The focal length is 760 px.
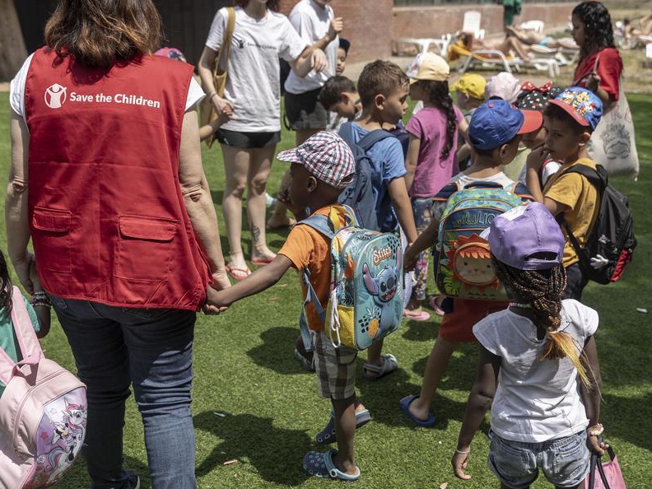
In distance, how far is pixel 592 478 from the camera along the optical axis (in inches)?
103

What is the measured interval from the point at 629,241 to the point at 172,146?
6.80 feet

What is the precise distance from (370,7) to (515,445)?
18.5 meters

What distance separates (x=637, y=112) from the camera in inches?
508

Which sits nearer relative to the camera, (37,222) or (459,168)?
(37,222)

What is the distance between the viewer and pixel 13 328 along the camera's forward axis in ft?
8.30

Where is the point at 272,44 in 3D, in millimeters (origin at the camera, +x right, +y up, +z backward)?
(-361, 1368, -5208)

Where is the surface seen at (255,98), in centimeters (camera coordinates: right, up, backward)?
(-48, 99, -518)

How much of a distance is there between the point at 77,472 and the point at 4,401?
111 cm

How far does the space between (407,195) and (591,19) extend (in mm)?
2282

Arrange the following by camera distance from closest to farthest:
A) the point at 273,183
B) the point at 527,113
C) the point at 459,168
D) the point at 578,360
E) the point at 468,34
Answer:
the point at 578,360 → the point at 527,113 → the point at 459,168 → the point at 273,183 → the point at 468,34

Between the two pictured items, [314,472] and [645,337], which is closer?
[314,472]

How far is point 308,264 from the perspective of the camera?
2.86m

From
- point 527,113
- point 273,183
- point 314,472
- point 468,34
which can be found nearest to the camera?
point 314,472

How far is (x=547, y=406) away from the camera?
237 cm

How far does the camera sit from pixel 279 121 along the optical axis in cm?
544

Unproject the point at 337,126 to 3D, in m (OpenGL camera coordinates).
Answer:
(0.10, 0.98, -6.29)

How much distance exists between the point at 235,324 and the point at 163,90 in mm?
2758

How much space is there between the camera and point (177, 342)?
254cm

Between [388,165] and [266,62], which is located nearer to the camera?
[388,165]

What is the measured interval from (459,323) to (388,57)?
18.5 m

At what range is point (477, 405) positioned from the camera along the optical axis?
115 inches

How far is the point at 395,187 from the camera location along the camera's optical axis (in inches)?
150
